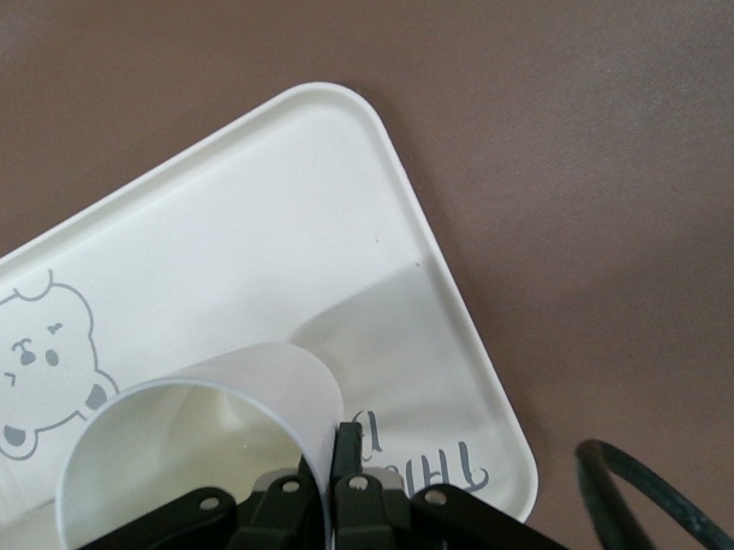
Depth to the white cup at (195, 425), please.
About 18.7 cm.
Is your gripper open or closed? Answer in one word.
Closed
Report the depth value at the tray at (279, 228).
I'd estimate 22.3 cm.
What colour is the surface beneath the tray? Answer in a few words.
Brown
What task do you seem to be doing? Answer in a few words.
Picking up or placing a cup
